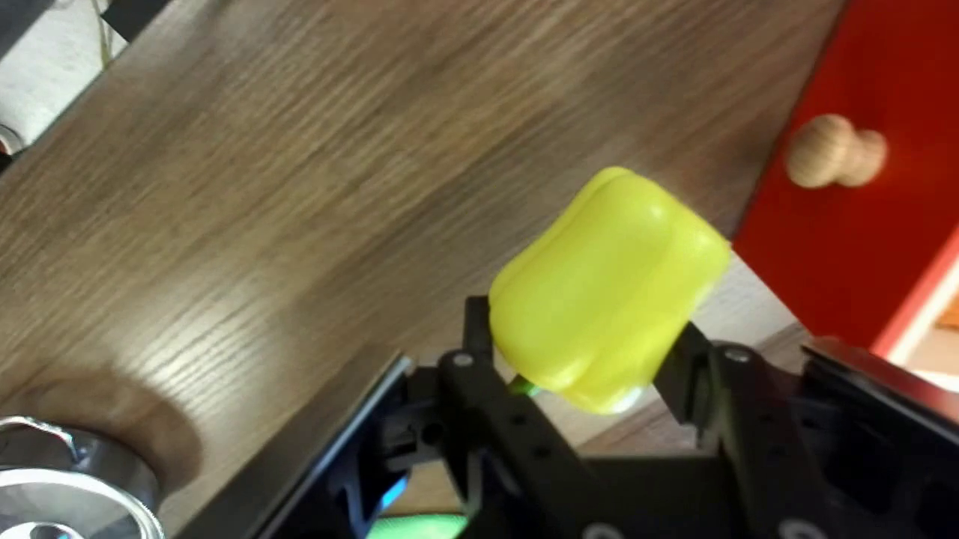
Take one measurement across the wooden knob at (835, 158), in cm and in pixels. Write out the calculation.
True size ~ 2.2 cm
Opposite edges: (834, 113), (837, 184)
Size in pixels = sqrt((837 - 834)**2 + (184 - 113)**2) = 71 px
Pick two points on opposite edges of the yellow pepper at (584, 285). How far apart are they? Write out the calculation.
True size ~ 4.8 cm
Opposite edges: (530, 245), (669, 350)
Size in pixels = sqrt((669 - 530)**2 + (350 - 245)**2) = 174 px
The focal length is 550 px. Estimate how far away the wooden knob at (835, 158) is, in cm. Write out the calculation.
Depth = focal length * true size / size in pixels = 550 * 2.2 / 71 = 17.0 cm
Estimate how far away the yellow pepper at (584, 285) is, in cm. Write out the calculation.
Depth = focal length * true size / size in pixels = 550 * 4.8 / 174 = 15.2 cm
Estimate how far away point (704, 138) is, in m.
0.222
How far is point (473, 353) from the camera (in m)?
0.126
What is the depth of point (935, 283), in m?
0.150
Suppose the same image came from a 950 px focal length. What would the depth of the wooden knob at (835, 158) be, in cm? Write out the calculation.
Depth = focal length * true size / size in pixels = 950 * 2.2 / 71 = 29.4 cm
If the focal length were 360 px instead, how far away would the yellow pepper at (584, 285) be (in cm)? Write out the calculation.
Depth = focal length * true size / size in pixels = 360 * 4.8 / 174 = 9.9 cm
